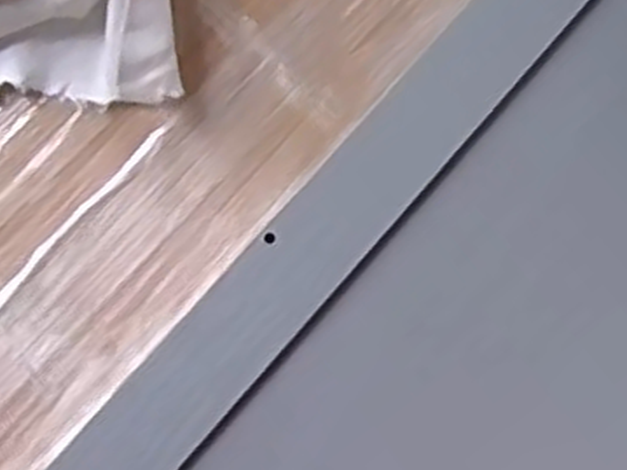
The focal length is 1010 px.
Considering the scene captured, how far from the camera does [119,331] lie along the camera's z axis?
0.438m

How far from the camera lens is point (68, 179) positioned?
449 millimetres

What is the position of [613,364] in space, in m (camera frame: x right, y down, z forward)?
(0.182, 0.077, 0.620)

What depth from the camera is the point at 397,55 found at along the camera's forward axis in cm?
45.3

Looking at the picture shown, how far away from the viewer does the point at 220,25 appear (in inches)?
17.82

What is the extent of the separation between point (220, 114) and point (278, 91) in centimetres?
2.8

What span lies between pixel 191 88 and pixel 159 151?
0.031m

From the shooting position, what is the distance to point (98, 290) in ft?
1.441

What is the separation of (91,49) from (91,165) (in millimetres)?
52

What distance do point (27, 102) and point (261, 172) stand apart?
0.112m

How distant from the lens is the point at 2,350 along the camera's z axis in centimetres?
43.5

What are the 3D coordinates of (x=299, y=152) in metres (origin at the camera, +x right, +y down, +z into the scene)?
(-0.006, -0.037, 0.446)

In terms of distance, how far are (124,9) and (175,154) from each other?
0.219ft

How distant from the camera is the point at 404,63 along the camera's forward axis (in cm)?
45.3

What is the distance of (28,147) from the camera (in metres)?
0.451

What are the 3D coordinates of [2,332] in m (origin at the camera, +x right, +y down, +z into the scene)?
(-0.133, 0.041, 0.436)

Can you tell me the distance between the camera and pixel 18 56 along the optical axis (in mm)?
449

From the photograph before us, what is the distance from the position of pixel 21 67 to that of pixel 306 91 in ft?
0.422
